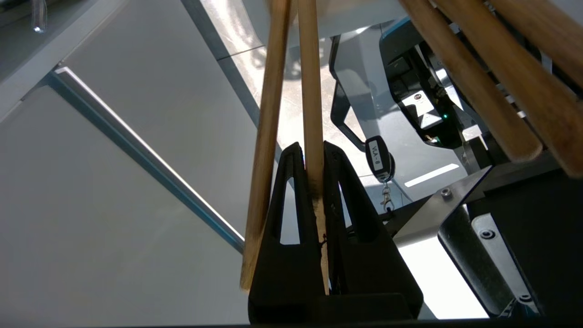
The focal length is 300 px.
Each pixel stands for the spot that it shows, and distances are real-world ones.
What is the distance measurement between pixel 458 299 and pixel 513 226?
0.127 m

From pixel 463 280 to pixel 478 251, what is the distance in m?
0.036

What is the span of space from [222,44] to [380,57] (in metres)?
0.461

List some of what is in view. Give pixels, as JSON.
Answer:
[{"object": "black key fob", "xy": [379, 159]}]

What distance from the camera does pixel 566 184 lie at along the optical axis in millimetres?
239

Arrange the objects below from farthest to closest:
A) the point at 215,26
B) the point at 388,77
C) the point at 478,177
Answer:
the point at 215,26 → the point at 388,77 → the point at 478,177

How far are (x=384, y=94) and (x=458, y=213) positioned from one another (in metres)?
0.331

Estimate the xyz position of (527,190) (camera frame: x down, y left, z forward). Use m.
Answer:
(0.019, -0.209, 0.258)

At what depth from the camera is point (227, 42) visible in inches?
30.97

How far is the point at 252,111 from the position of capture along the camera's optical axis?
912 millimetres

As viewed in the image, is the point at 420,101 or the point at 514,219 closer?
the point at 514,219

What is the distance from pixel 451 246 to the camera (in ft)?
0.969

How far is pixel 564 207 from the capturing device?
0.234m

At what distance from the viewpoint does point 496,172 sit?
11.67 inches

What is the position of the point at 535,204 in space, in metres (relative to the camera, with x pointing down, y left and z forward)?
(0.031, -0.209, 0.249)

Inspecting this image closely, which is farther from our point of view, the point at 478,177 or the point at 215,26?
the point at 215,26

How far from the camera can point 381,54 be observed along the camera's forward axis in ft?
1.653

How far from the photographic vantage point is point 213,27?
2.489ft
